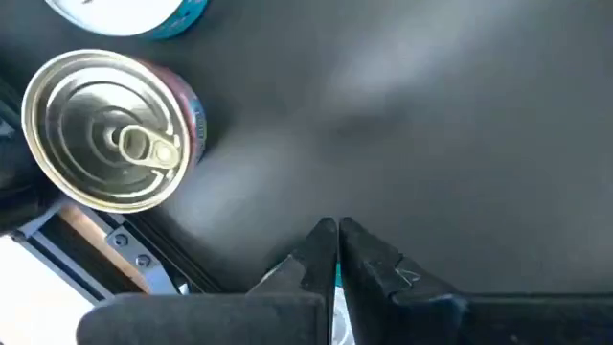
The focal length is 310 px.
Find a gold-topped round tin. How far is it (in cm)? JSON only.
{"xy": [108, 131], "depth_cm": 16.7}
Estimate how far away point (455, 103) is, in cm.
19.9
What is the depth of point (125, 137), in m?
0.161
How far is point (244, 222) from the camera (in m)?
0.230
